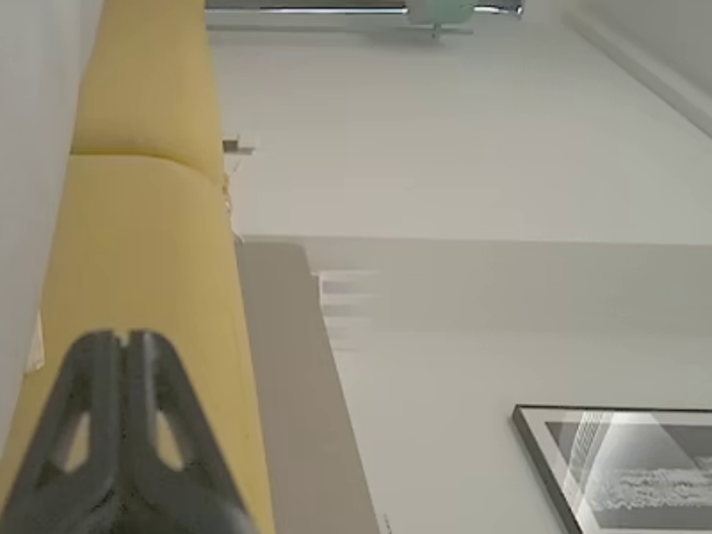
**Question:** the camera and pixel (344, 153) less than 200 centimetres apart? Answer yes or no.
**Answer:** no

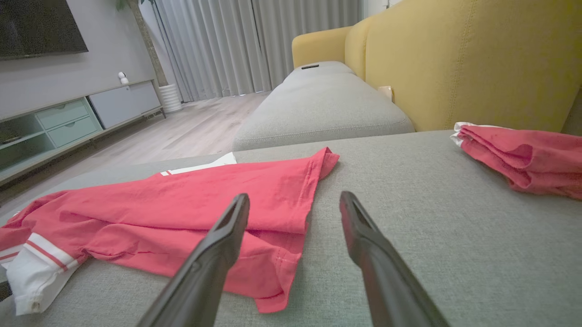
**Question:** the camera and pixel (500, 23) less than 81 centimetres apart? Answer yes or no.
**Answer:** yes

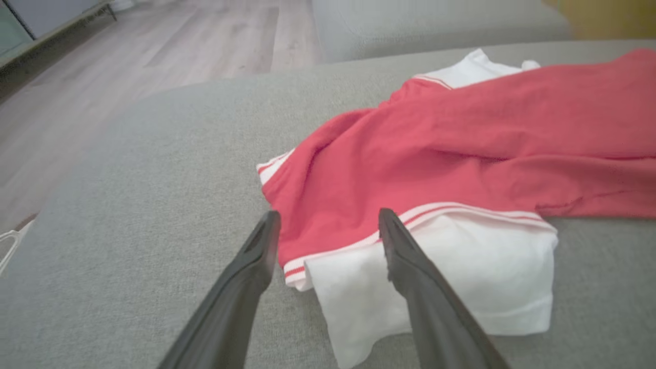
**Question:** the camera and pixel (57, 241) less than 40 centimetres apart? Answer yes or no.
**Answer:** yes

